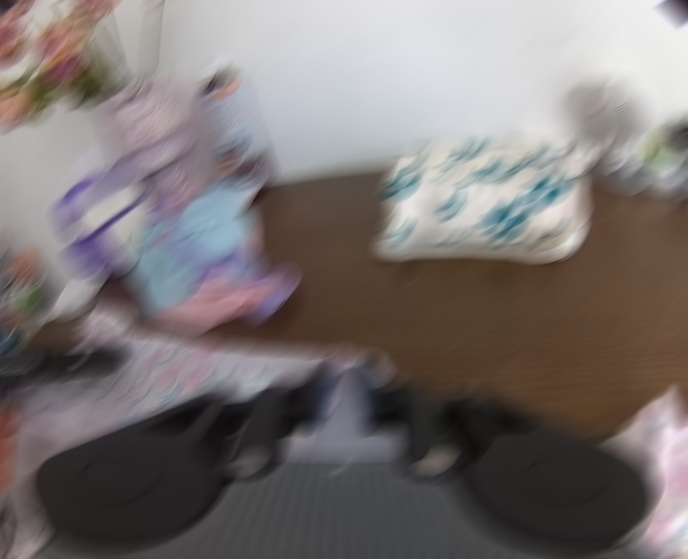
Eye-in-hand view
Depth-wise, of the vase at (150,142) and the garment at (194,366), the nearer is the garment.
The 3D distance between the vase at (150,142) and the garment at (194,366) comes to 37.7 cm.
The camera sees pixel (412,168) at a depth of 24.8 cm.
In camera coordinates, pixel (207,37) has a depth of 34.0 cm.
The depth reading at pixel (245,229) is 33.7 cm.
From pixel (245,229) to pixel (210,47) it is 31.6 cm.
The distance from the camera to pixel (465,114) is 35.7 cm.
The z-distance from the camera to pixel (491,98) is 33.0 cm.
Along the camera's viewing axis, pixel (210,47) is 35.2 cm out.
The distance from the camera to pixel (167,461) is 5.1 cm.
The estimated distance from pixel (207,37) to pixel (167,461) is 53.6 cm.
